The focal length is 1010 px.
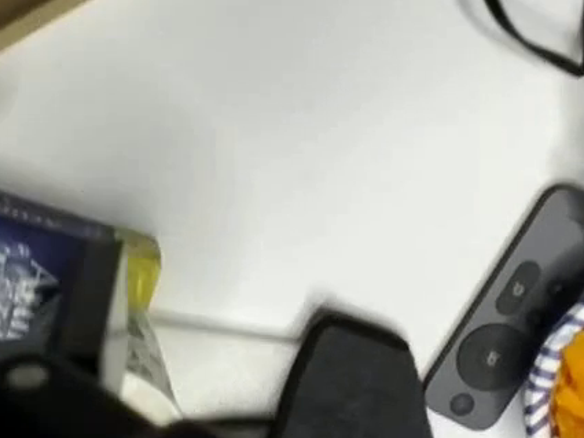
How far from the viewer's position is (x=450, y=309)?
0.55 m

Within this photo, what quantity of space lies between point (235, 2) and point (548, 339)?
22.9 centimetres

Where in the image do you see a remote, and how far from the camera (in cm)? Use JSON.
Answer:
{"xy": [507, 306], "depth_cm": 54.1}

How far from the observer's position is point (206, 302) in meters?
0.52

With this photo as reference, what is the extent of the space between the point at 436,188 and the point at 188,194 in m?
0.13

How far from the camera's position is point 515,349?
54.9cm

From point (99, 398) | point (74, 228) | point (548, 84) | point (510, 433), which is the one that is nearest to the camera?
point (99, 398)

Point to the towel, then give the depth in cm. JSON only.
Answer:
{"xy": [351, 422], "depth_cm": 53.1}

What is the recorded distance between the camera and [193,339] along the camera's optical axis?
525mm

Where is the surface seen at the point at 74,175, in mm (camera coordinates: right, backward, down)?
(-108, -492, -22)

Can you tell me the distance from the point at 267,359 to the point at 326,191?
9.4 cm

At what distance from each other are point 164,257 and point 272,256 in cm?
5.6

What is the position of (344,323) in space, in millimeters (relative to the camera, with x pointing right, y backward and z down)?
(26, -530, 54)

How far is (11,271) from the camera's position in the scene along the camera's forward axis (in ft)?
1.49

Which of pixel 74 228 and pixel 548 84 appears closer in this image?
pixel 74 228

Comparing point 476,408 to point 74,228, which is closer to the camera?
point 74,228

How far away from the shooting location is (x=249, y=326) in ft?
1.74

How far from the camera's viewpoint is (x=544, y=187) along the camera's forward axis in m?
0.54

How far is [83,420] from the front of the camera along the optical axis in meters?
0.11
